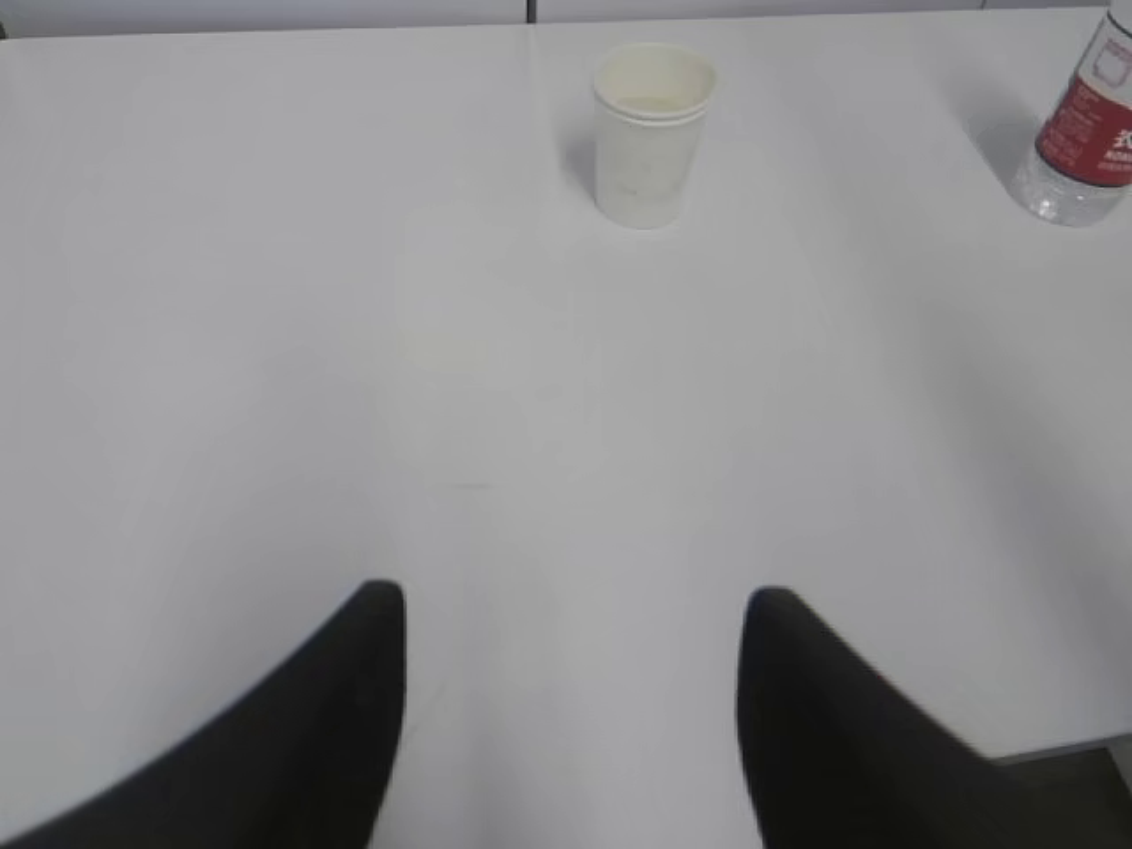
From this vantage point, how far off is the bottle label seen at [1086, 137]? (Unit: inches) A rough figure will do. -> 20 in from the camera.
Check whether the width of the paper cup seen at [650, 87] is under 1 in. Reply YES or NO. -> NO
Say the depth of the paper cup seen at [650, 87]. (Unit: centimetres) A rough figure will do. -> 52 cm or so.
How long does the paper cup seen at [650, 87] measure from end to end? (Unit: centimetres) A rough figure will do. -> It's about 10 cm long.
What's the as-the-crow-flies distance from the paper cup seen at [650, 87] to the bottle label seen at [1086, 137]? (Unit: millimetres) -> The distance is about 253 mm.
